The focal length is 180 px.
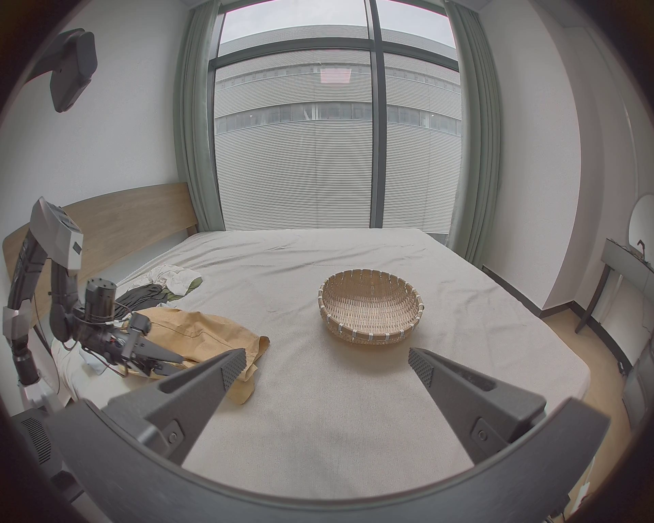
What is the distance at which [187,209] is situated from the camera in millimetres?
1249

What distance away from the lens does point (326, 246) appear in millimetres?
1005

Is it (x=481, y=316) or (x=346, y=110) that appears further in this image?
(x=346, y=110)

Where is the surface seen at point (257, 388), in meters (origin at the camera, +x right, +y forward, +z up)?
(-0.137, 0.290, -0.247)

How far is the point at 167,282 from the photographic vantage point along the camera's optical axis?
0.582 metres

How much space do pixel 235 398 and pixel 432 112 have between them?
1943mm

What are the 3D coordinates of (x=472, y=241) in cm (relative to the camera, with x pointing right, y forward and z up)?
(127.5, 126.2, 18.8)

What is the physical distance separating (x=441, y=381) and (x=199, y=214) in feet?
5.915

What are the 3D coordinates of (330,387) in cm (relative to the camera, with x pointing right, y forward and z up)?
(0.8, 29.4, -23.7)

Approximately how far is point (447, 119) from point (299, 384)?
191.2cm

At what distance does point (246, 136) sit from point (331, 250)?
4.061 feet

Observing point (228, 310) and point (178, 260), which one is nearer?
point (228, 310)

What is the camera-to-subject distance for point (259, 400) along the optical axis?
26.8cm

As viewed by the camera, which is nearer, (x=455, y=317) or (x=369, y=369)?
(x=369, y=369)

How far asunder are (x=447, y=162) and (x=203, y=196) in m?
2.071

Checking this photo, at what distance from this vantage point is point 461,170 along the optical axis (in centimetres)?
110.0

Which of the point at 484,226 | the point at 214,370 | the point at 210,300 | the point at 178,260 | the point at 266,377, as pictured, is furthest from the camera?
the point at 484,226

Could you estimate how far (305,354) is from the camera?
36.6 centimetres

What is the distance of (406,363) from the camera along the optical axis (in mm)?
327

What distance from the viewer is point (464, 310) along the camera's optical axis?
0.461m

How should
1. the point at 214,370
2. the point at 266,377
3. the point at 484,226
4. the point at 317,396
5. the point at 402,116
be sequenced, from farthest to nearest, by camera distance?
the point at 484,226
the point at 402,116
the point at 266,377
the point at 317,396
the point at 214,370

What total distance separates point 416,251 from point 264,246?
882mm

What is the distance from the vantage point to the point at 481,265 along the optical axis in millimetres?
1311
